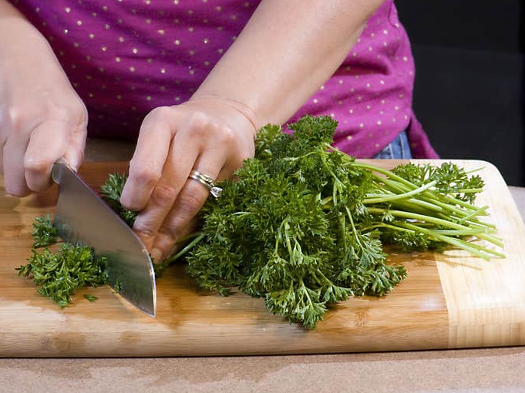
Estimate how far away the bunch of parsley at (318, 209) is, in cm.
136.8
